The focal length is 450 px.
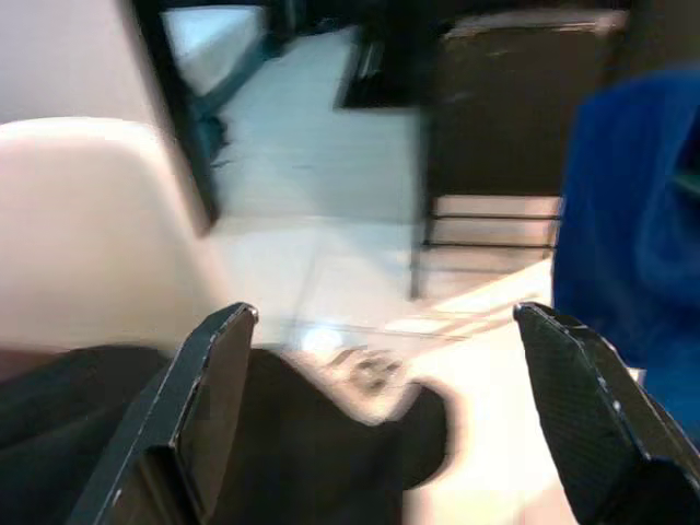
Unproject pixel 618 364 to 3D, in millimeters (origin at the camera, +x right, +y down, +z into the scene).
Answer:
(47, 18, 78)

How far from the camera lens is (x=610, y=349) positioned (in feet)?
0.267

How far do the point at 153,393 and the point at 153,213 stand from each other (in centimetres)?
41.0

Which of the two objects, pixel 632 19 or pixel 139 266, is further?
pixel 632 19

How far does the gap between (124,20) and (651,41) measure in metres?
1.151

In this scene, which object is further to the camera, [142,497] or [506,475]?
[506,475]

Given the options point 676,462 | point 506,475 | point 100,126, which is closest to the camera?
point 676,462

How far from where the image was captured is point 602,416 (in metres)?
0.072

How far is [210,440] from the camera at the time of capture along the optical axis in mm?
76

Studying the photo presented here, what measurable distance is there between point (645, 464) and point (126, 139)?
0.484 m

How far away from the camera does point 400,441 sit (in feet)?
0.783

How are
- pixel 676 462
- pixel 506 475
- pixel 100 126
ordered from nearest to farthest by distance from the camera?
1. pixel 676 462
2. pixel 100 126
3. pixel 506 475

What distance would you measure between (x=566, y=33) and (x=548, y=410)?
982 millimetres

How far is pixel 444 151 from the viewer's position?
0.973 m

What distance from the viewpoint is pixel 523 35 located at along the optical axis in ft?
2.862

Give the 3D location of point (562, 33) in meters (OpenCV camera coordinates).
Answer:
(0.412, -0.447, 0.861)

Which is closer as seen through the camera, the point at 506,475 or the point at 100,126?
the point at 100,126

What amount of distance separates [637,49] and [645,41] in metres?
0.019

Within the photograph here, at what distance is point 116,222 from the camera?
0.458 m

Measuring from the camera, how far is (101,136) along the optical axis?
439 millimetres

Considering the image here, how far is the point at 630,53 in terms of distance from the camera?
872 millimetres

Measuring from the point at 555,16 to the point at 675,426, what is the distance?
3.275 ft

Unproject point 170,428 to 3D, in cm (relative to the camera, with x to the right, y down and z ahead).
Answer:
(-2.8, 2.5, 6.6)
